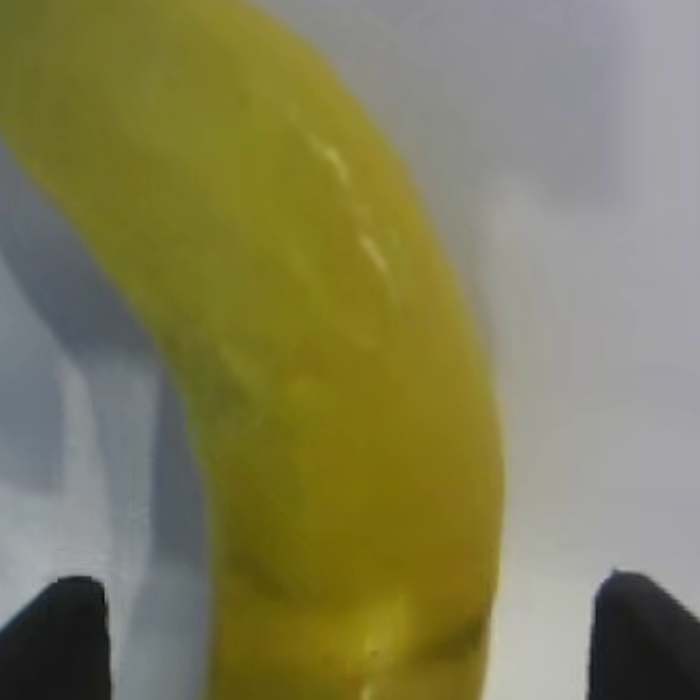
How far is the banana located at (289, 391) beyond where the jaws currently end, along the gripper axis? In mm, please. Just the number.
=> 7
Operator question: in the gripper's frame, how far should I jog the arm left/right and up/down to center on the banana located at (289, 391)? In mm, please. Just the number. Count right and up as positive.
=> [-7, 30]
